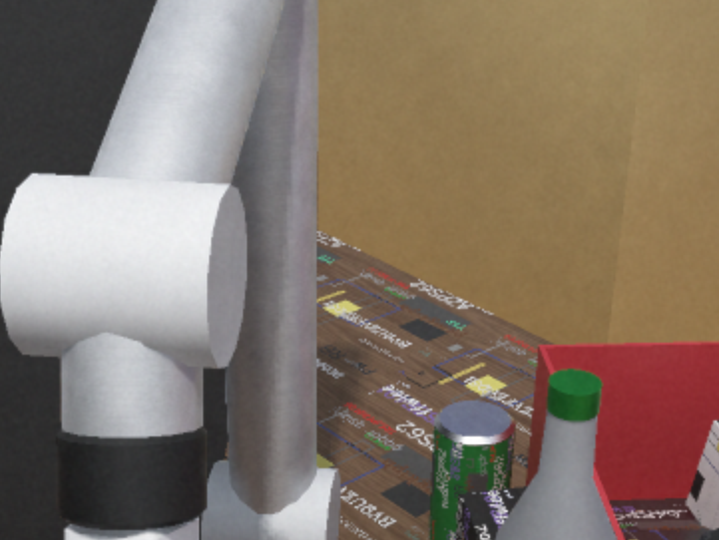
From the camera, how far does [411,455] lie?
1168 millimetres

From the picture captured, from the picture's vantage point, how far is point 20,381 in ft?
2.96

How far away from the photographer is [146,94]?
1.910ft

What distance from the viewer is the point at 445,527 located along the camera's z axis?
3.320ft

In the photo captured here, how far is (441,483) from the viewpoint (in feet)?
3.28

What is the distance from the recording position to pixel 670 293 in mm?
2214

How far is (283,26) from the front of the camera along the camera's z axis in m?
0.74

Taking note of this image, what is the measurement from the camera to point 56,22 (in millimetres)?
794

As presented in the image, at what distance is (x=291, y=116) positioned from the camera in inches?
29.91

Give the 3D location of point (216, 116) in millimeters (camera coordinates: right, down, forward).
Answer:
(-67, -71, 586)
